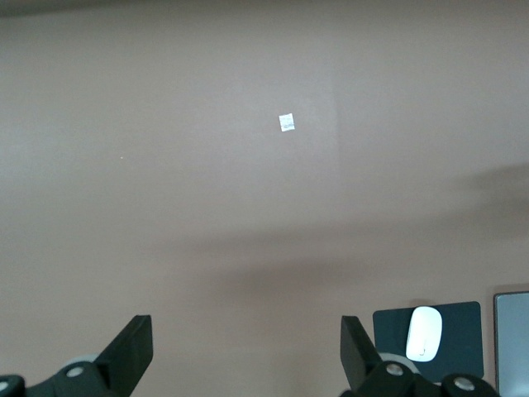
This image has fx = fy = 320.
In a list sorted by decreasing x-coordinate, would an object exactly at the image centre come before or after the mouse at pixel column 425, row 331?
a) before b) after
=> b) after
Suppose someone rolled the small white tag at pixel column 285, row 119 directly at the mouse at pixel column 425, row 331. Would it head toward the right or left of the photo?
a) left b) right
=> b) right
